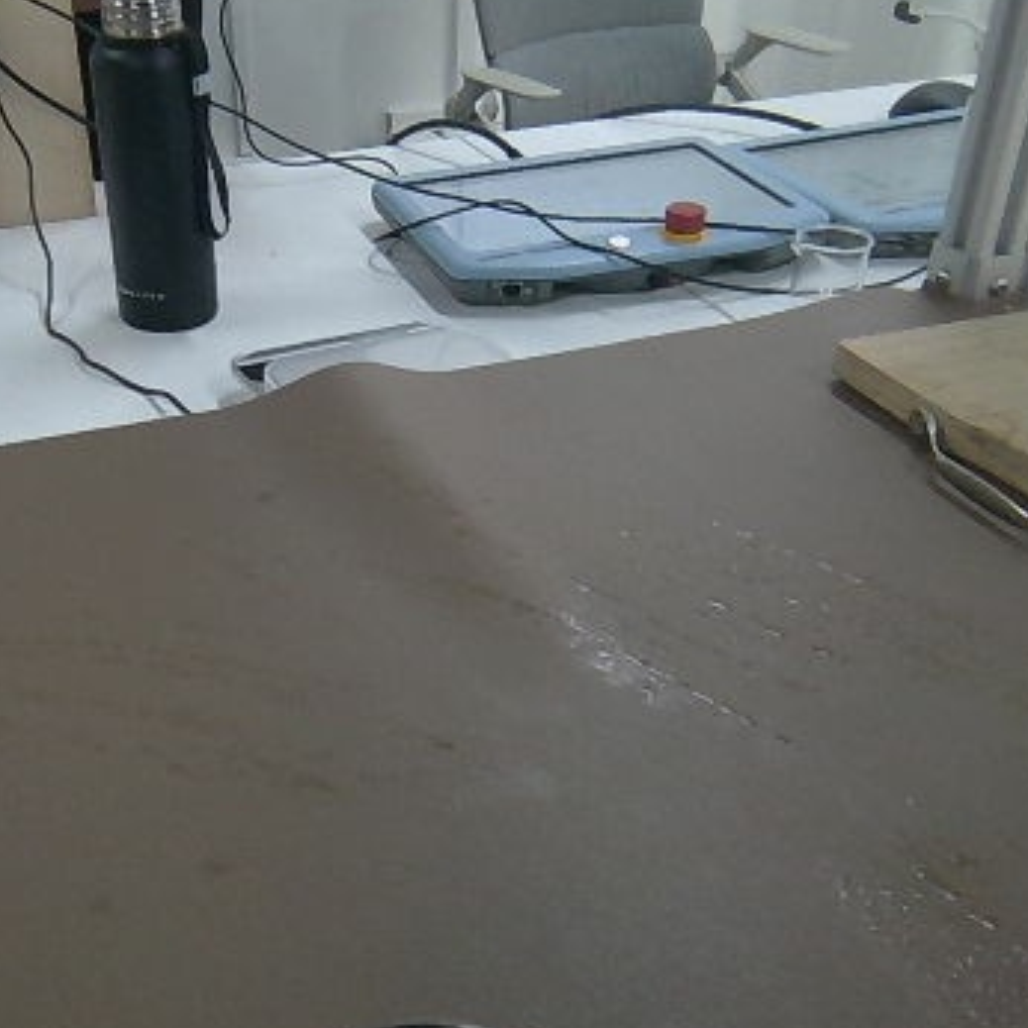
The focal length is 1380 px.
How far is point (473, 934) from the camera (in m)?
0.362
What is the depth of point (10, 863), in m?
0.388
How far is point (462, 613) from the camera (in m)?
0.483
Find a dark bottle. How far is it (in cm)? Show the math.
Location: (147, 57)
Edge pixels: (99, 150), (208, 141)
Size in the image = √((208 - 99)² + (150 - 141)²) = 109 px
Real size ≈ 7.2 cm
Depth = focal length · real size / size in the image = 1380 · 7.2 / 109 = 91.2 cm
